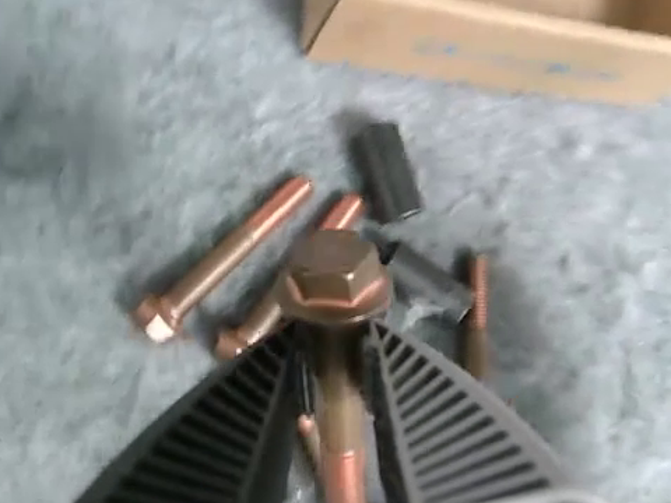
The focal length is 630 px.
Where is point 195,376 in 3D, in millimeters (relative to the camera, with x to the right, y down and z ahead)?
(-46, 41, 211)

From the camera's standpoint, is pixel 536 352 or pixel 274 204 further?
pixel 536 352

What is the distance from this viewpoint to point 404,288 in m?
0.228

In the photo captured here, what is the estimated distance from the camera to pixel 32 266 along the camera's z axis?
0.203 m

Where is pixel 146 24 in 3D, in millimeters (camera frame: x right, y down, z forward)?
(-66, -79, 223)

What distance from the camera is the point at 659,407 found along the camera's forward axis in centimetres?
25.6

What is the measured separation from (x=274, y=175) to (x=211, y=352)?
0.066 m

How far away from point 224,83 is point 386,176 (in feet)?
0.220

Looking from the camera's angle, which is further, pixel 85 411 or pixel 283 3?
pixel 283 3

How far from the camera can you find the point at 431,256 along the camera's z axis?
23.9cm

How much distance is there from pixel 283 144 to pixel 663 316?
17.5cm

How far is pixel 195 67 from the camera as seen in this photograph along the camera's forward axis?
0.225 meters

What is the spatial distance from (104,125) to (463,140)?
0.133m

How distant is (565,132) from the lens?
0.863ft

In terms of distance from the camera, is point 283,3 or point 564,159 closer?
point 283,3

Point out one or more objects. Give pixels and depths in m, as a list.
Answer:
- copper bolt [334,389]: 0.124 m

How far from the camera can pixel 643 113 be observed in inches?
10.84

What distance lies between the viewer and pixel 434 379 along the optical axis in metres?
0.105
